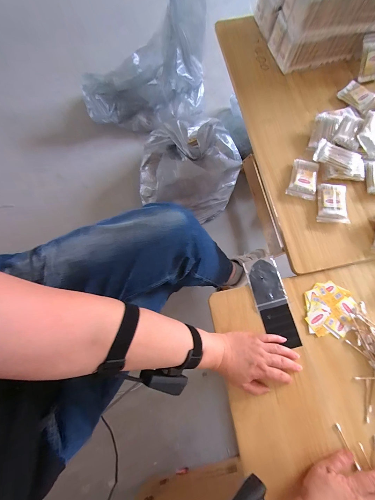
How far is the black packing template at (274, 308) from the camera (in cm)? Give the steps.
Edge pixels: (260, 258), (288, 347)
True size: about 18.7 cm
Size in pixels = sqrt((288 - 260)^2 + (347 - 258)^2) = 93 px
Focal length: about 220 px
Distance from the camera = focal length * true size / size in pixels = 220 * 18.7 / 93 = 44.2 cm
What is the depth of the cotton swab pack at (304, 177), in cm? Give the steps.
Edge pixels: (309, 161), (300, 198)
True size: about 8.5 cm
Size in pixels = sqrt((309 - 300)^2 + (198 - 161)^2) = 38 px
Distance from the camera = focal length * true size / size in pixels = 220 * 8.5 / 38 = 49.2 cm
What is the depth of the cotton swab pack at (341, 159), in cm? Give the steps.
Edge pixels: (313, 155), (364, 176)
True size: about 12.5 cm
Size in pixels = sqrt((364 - 313)^2 + (176 - 155)^2) = 55 px
Distance from the camera = focal length * true size / size in pixels = 220 * 12.5 / 55 = 50.0 cm
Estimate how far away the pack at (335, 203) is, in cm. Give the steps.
Edge pixels: (332, 184), (332, 222)
True size: about 8.3 cm
Size in pixels = 222 - 184 = 38 px
Distance from the camera = focal length * true size / size in pixels = 220 * 8.3 / 38 = 48.1 cm
